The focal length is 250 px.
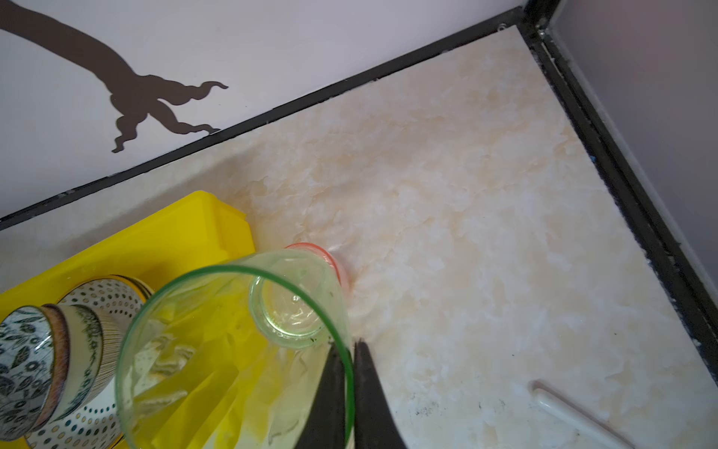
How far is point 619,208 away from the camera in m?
0.283

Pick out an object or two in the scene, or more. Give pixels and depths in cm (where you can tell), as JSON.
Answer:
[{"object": "green tumbler", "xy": [233, 350]}, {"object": "white utensil", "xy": [575, 416], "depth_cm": 23.8}]

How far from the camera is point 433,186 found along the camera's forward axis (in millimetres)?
332

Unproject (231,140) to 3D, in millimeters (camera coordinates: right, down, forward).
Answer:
(-199, -116, 431)

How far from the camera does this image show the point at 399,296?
1.016 feet

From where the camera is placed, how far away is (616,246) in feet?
0.884

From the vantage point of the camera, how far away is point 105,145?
44.8 cm

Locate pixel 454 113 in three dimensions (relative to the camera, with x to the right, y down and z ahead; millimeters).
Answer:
(147, -129, 349)

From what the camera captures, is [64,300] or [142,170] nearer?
[64,300]

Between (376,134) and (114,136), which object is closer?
(376,134)

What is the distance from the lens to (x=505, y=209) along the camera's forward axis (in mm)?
305

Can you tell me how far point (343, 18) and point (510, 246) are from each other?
357mm

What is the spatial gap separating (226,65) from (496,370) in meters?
0.508

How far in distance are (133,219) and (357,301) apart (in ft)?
1.364

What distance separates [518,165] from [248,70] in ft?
1.320

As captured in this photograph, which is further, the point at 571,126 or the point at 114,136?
the point at 114,136

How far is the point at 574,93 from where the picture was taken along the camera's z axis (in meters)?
0.358

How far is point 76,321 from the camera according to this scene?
10.85 inches
